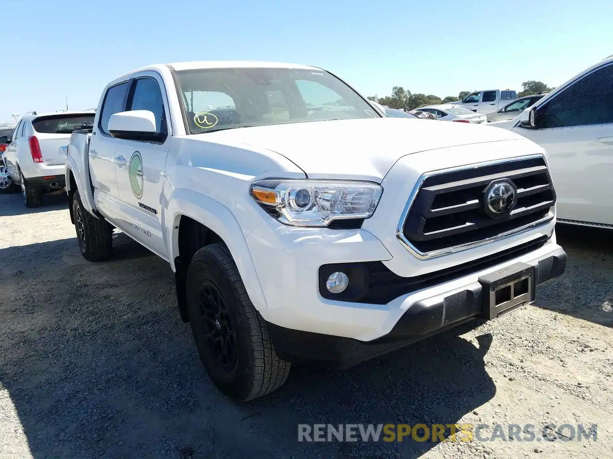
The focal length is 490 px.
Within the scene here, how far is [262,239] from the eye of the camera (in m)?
2.15

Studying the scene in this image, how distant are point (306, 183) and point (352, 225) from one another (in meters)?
0.27

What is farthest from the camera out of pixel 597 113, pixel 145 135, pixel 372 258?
pixel 597 113

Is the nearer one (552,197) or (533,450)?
(533,450)

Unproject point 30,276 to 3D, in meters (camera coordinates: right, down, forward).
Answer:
(-2.90, 0.49, 5.14)

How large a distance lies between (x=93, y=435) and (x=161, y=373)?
613 mm

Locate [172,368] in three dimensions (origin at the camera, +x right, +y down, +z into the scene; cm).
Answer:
(-85, 88, 310)

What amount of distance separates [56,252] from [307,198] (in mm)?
5040

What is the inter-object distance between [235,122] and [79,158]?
2688 mm

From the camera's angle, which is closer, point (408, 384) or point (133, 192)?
point (408, 384)

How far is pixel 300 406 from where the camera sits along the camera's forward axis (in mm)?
2658

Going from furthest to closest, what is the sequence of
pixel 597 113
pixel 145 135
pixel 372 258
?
pixel 597 113, pixel 145 135, pixel 372 258

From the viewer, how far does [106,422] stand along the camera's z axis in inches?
102

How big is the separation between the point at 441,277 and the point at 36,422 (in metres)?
2.26

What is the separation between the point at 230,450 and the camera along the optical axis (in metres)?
2.34

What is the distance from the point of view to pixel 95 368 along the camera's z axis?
3.16 metres

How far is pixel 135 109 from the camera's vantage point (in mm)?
4043

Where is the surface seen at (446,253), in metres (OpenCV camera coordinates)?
(0.63, 0.11, 2.18)

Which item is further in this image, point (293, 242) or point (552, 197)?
point (552, 197)

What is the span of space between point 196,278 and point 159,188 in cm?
80

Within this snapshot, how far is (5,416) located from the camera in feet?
8.86

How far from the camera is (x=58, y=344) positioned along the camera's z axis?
3.54 meters

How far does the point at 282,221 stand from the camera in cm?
212
